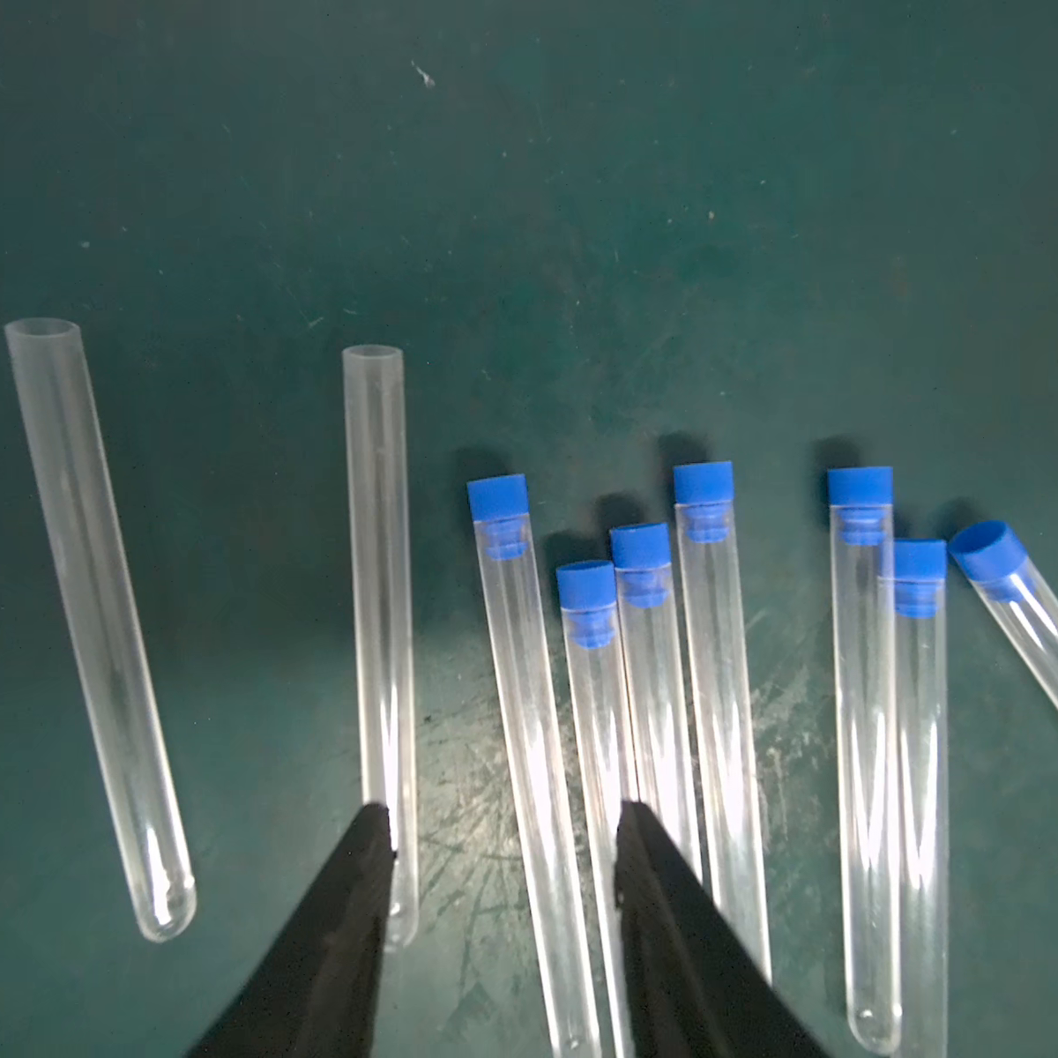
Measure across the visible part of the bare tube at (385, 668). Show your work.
Actual span ≈ 15.1 cm
Opposite edges: (372, 346), (398, 947)
Span in pixels = √((398 − 372)² + (947 − 346)²) = 602 px
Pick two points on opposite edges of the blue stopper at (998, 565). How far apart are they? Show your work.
Actual span ≈ 2.3 cm
Opposite edges: (970, 527), (1021, 596)
Span in pixels = √((1021 − 970)² + (596 − 527)²) = 86 px
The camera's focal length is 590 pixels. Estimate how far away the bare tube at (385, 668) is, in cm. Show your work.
Distance = focal length × actual span ÷ span in pixels = 590 × 15.1 ÷ 602 = 14.8 cm
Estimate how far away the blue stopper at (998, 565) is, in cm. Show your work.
Distance = focal length × actual span ÷ span in pixels = 590 × 2.3 ÷ 86 = 15.8 cm
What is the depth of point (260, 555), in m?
0.154
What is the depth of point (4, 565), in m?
0.148
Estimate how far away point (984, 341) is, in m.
0.170
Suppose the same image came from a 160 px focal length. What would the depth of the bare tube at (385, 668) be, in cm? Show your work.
Distance = focal length × actual span ÷ span in pixels = 160 × 15.1 ÷ 602 = 4.0 cm
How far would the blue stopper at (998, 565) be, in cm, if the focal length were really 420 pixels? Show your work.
Distance = focal length × actual span ÷ span in pixels = 420 × 2.3 ÷ 86 = 11.2 cm
